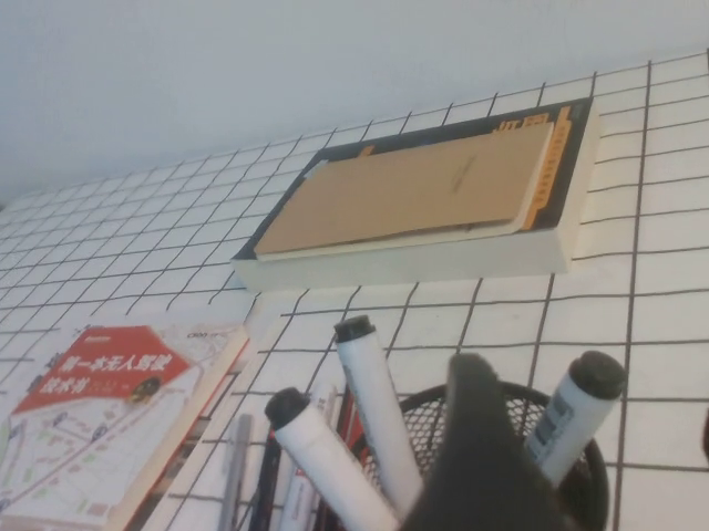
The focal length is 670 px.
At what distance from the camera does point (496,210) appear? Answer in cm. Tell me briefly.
The range from the camera to point (496,210) is 43.7 cm.
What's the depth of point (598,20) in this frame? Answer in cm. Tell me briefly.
In camera coordinates, point (598,20) has a depth of 62.7 cm.
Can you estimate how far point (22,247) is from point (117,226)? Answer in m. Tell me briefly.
In the real scene, point (117,226) and point (22,247) are separated by 0.173 m, point to point.
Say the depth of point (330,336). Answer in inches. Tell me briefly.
The estimated depth of point (330,336) from the camera is 18.6 in.
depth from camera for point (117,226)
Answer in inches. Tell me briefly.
The range from the camera to point (117,226) is 32.3 in.
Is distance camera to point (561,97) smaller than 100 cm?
Yes.
